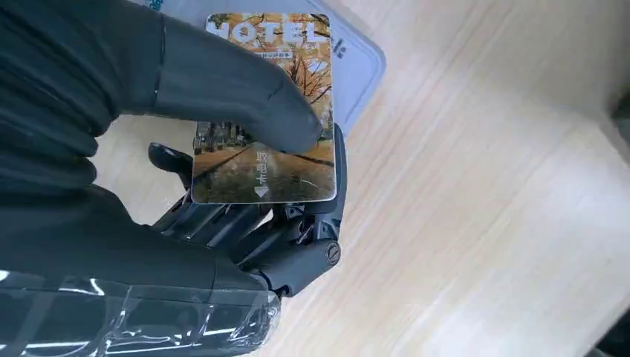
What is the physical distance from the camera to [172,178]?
8.55 inches

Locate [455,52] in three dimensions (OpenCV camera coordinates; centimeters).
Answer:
(9.8, -9.0, 22.4)

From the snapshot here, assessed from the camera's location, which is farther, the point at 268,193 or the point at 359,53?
the point at 359,53

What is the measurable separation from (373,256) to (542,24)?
21.7cm

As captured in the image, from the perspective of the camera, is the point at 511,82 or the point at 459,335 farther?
the point at 459,335

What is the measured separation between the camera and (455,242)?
287mm

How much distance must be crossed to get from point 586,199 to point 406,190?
21.0 centimetres

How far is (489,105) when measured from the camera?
0.810 feet

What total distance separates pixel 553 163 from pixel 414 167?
145 millimetres

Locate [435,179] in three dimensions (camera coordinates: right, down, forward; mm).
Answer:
(96, -1, 257)

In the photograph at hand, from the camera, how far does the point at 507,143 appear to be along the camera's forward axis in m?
0.27

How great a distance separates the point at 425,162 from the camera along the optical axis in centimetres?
24.9

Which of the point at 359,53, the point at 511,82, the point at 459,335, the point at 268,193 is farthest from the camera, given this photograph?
the point at 459,335

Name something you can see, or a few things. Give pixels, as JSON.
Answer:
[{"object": "card", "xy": [261, 173]}]

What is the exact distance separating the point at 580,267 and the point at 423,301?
0.20 meters

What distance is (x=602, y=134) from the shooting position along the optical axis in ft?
0.96

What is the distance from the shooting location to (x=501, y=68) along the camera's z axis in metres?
0.24

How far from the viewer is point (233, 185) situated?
0.12 metres
